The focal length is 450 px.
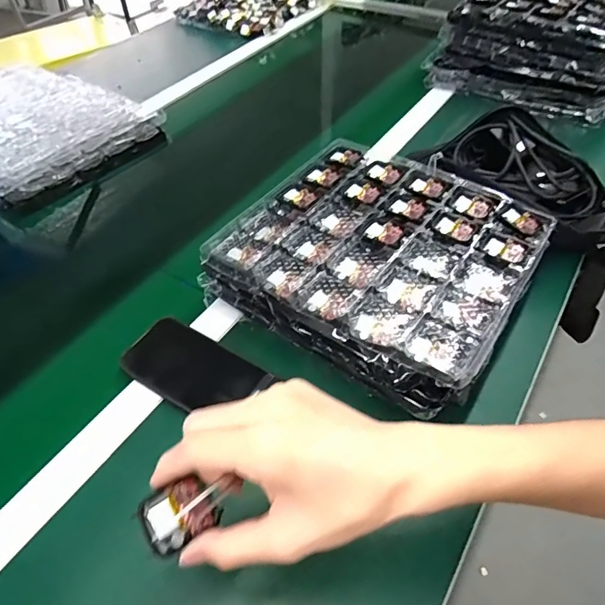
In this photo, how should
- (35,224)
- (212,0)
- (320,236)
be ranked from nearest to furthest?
(320,236)
(35,224)
(212,0)

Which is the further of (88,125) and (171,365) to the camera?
(88,125)

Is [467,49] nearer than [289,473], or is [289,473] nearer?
[289,473]

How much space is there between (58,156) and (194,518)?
2.049 feet

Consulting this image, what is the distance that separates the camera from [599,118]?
774mm

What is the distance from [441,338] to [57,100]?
0.70m

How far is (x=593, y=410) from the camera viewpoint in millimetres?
1102

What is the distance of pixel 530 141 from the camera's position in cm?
55.2

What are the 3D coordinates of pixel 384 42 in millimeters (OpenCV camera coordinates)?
(263, -831, 1527)

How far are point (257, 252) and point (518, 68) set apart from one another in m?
0.62

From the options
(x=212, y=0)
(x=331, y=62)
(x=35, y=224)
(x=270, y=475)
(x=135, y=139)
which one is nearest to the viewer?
(x=270, y=475)

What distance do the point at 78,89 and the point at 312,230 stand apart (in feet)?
1.79

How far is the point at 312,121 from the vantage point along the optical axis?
1.55m

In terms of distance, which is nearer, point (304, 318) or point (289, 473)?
point (289, 473)

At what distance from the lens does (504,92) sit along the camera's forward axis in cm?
82.1

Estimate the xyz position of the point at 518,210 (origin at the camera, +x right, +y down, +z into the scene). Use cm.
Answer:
(23.3, -9.7, 50.2)

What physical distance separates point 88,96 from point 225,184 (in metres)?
0.87

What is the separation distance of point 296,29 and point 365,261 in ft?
3.19

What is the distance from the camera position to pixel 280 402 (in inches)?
9.99

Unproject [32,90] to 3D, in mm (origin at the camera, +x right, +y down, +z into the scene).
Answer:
(-439, -341, 749)

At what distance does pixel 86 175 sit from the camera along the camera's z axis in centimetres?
71.1

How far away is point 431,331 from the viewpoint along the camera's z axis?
0.40 m

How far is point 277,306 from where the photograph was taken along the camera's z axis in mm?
434
